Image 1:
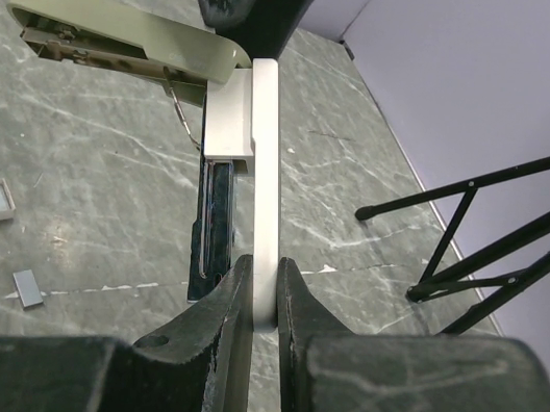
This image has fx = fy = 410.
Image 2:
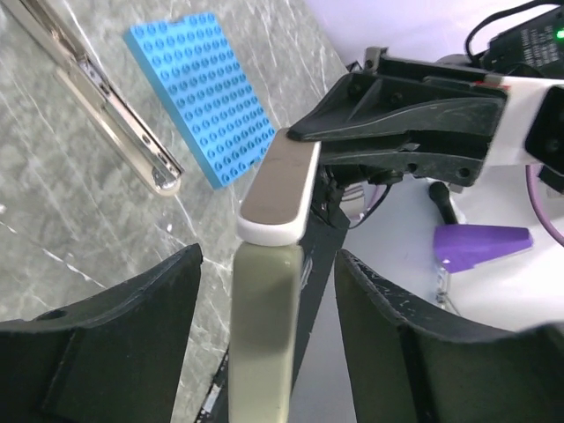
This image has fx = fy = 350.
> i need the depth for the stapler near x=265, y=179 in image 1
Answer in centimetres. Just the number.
14.4
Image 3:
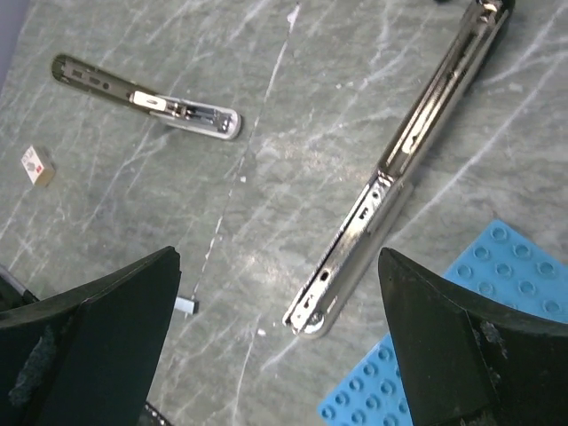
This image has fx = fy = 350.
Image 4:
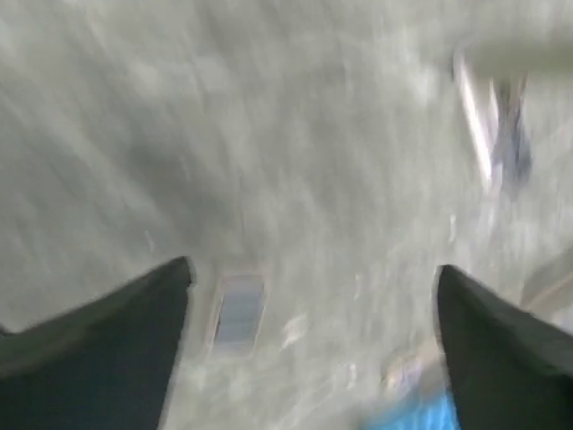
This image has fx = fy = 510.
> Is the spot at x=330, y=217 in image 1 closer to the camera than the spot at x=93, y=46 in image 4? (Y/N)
N.
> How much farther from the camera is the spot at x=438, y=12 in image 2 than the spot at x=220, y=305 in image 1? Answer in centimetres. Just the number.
51.5
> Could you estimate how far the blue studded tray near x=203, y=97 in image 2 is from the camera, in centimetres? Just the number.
39.6
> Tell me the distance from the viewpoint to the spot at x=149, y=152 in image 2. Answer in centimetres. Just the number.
33.3
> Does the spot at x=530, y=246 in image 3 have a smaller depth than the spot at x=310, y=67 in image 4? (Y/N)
Y.
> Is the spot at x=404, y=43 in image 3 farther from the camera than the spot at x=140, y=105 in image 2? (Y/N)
N.
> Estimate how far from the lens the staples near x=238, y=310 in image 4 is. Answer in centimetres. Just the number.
31.7
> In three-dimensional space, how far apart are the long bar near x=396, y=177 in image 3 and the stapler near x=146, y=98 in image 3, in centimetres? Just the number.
25.5
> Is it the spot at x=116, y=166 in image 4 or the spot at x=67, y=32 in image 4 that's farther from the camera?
spot at x=116, y=166 in image 4
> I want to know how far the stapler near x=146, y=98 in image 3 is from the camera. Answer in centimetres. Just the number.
34.6
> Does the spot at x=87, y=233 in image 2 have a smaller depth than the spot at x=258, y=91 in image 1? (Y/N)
N.
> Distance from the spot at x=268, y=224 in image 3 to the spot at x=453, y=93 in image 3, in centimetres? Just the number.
18.1
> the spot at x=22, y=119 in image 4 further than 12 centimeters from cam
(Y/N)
Y.
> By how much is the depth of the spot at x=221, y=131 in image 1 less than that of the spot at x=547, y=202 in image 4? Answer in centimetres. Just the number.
25.2
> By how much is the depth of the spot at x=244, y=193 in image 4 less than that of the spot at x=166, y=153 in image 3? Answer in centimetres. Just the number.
10.8
